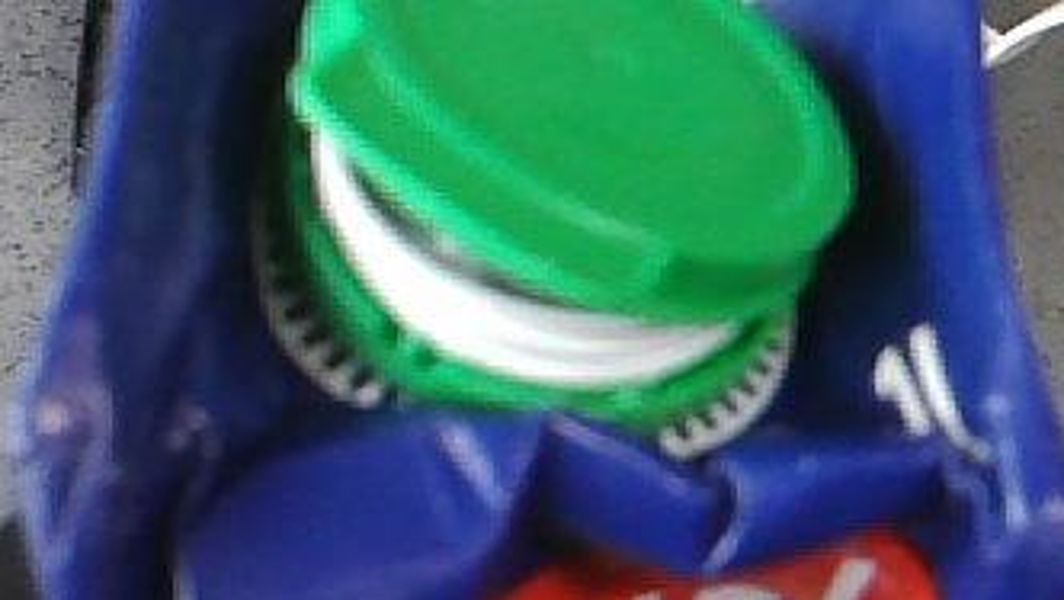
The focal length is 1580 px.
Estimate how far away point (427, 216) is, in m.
0.07
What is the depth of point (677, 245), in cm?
7.2
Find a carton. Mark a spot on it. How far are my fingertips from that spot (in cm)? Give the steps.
Where the fingertips would meet: pixel (534, 539), depth: about 11.6 cm
Carton: pixel (540, 444), depth: about 7.1 cm
Ahead = object depth - fingertip depth = 7.1 - 11.6 = -4.5 cm
Right of the fingertips: about 0.0 cm
Down from the fingertips: about -1.7 cm
Straight-line distance = sqrt(ahead^2 + right^2 + down^2) = sqrt((-4.5)^2 + 0.0^2 + (-1.7)^2) = 4.8 cm
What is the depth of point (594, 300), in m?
0.07
